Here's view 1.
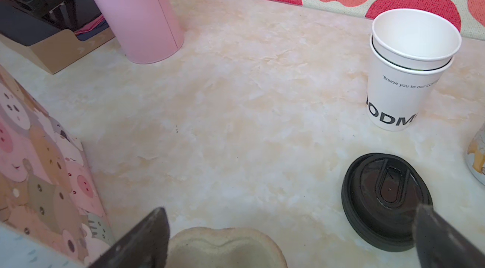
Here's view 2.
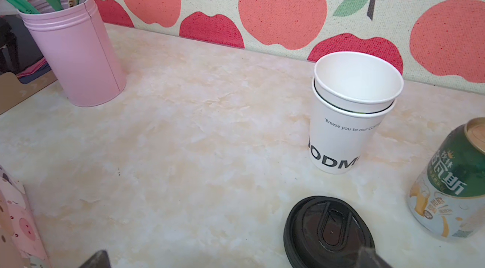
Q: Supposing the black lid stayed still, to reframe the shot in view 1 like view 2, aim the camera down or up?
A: Up.
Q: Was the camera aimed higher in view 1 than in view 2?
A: No.
